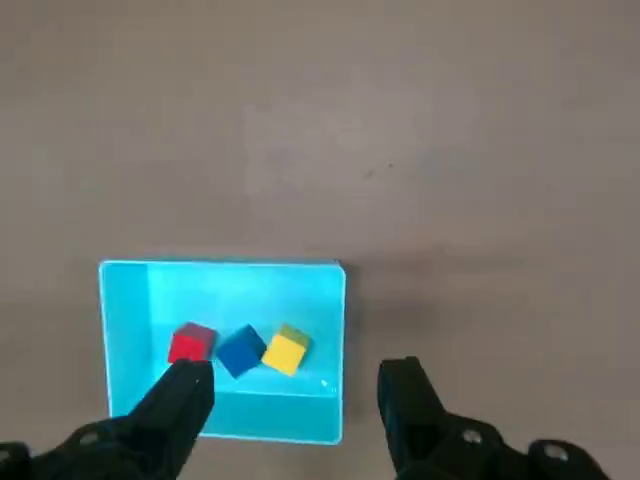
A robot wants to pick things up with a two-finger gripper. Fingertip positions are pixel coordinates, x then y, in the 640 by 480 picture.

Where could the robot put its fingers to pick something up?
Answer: [[256, 372], [264, 337]]

